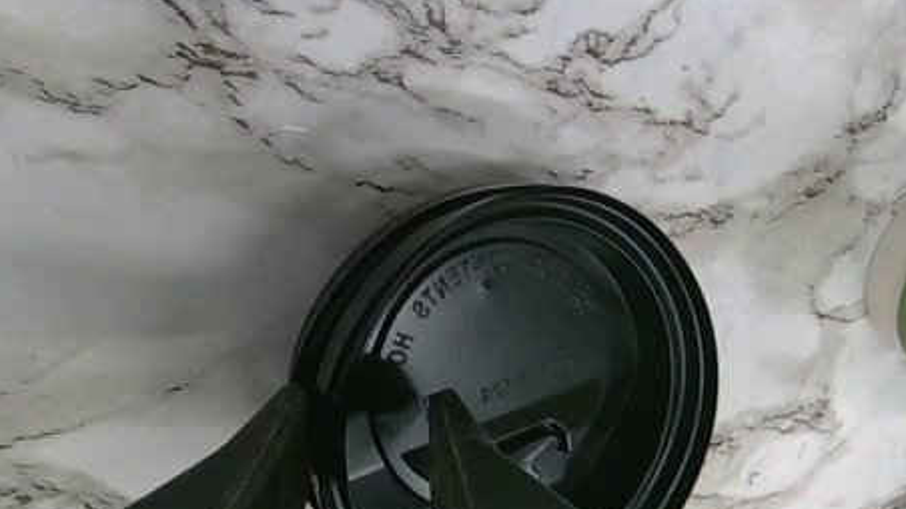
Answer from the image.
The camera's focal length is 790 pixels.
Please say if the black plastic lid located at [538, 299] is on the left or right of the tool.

I'm going with right.

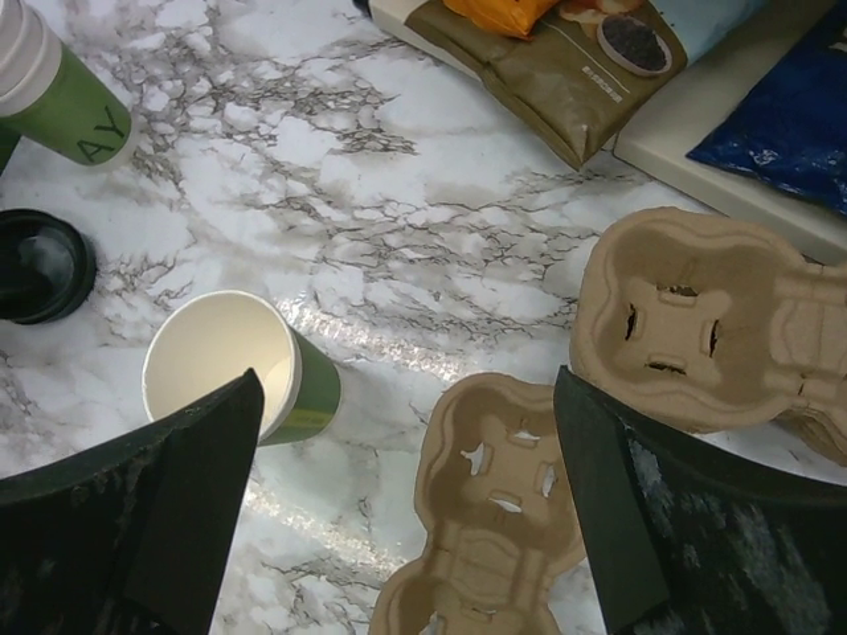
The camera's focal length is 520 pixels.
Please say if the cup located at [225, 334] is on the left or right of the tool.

I'm going with left.

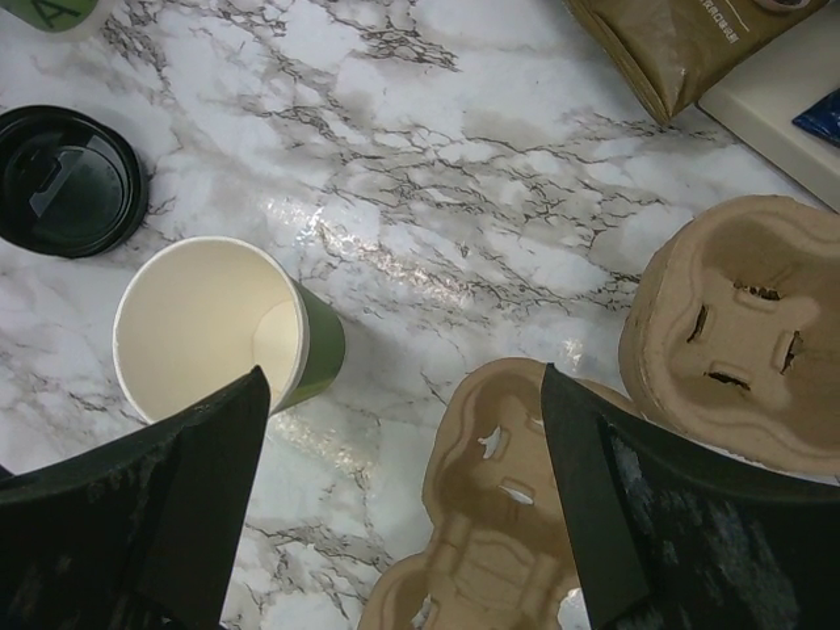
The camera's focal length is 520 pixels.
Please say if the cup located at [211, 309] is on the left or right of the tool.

I'm going with left.

